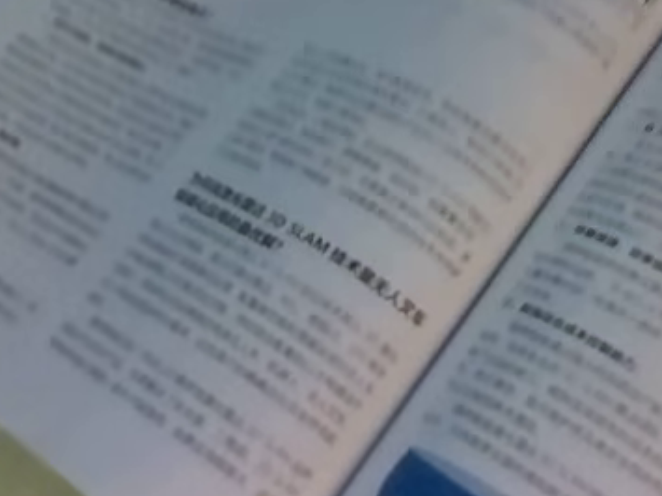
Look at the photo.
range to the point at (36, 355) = 28.1cm.
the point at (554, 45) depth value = 29.5cm.
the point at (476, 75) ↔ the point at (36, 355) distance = 13.1cm.
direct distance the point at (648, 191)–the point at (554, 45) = 4.8cm.
